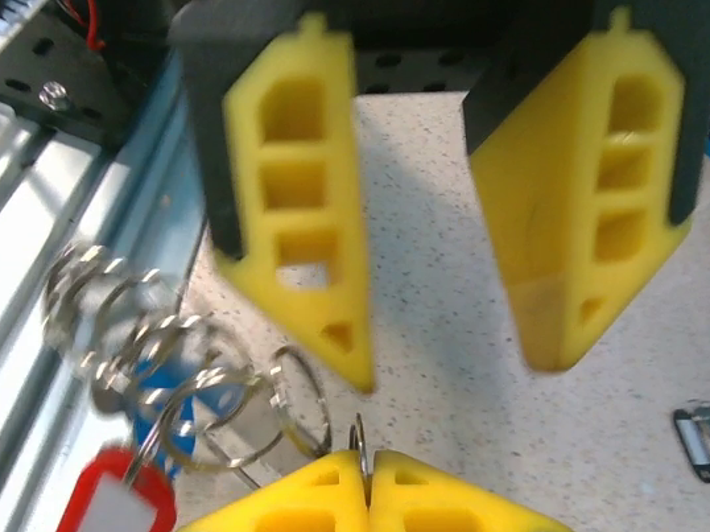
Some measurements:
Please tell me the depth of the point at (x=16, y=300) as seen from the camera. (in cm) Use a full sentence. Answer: Along the camera's viewing axis, the point at (x=16, y=300) is 21.3 centimeters out.
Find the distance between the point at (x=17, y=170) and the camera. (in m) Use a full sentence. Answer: The point at (x=17, y=170) has a depth from the camera of 0.246 meters.
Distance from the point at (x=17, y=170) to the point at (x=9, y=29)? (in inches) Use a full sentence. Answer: The actual distance between the point at (x=9, y=29) and the point at (x=17, y=170) is close to 4.0 inches.
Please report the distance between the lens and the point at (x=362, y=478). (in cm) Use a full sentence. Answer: The z-distance from the camera to the point at (x=362, y=478) is 7.8 centimeters.
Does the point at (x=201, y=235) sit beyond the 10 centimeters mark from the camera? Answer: yes
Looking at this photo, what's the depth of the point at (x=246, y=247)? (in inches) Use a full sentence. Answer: Looking through the camera, the point at (x=246, y=247) is about 3.3 inches away.
